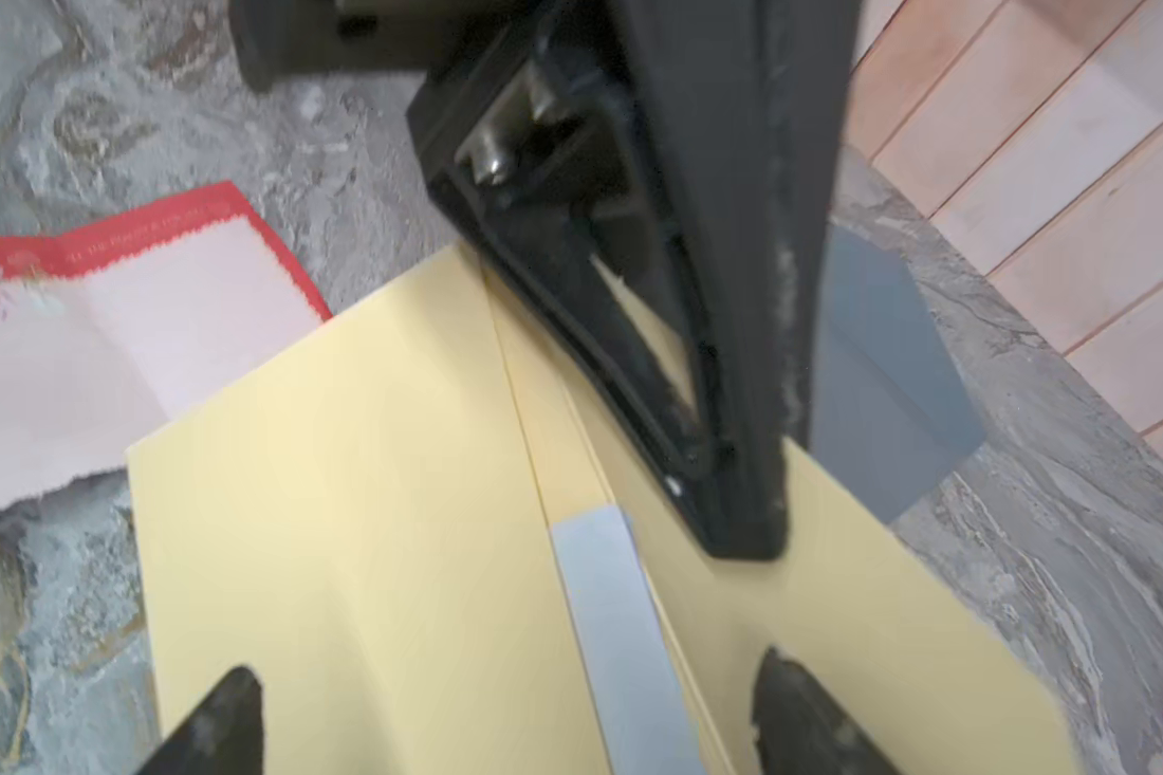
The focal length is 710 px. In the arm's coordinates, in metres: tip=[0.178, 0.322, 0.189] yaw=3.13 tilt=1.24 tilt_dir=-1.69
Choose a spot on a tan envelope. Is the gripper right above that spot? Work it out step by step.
Tan envelope: at (384, 609)
Where the gripper would land: (476, 759)
Gap right in the picture ≈ -0.017 m
Gap up in the picture ≈ 0.025 m
Picture right, in the arm's axes = (cos(yaw), sin(yaw)) = (cos(3.13), sin(3.13)) = (-1.000, 0.012)
Picture up, in the arm's axes = (-sin(yaw), cos(yaw)) = (-0.012, -1.000)
Move = gap right × picture right + gap up × picture up = -0.017 × (-1.000, 0.012) + 0.025 × (-0.012, -1.000) = (0.017, -0.025) m
Target = tip + move = (0.178, 0.322) + (0.017, -0.025) = (0.195, 0.297) m
Length of the move = √(0.017² + (-0.025)²) = 0.030 m
Lined up (within 0.02 m)? 0.030 ≥ 0.02, so no
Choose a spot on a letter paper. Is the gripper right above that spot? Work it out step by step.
Letter paper: at (40, 355)
Where the gripper would land: (476, 759)
Gap right in the picture ≈ -0.151 m
Gap up in the picture ≈ 0.148 m
Picture right, in the arm's axes = (cos(yaw), sin(yaw)) = (cos(3.13), sin(3.13)) = (-1.000, 0.012)
Picture up, in the arm's axes = (-sin(yaw), cos(yaw)) = (-0.012, -1.000)
Move = gap right × picture right + gap up × picture up = -0.151 × (-1.000, 0.012) + 0.148 × (-0.012, -1.000) = (0.149, -0.150) m
Target = tip + move = (0.178, 0.322) + (0.149, -0.150) = (0.327, 0.172) m
Length of the move = √(0.149² + (-0.150)²) = 0.211 m
Lined up (within 0.02 m)? 0.211 ≥ 0.02, so no
